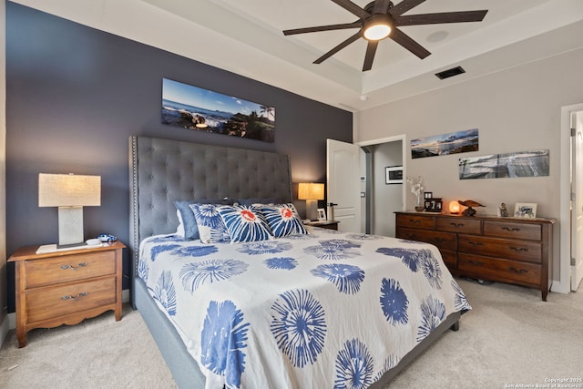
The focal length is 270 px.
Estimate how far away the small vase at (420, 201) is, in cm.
423.8
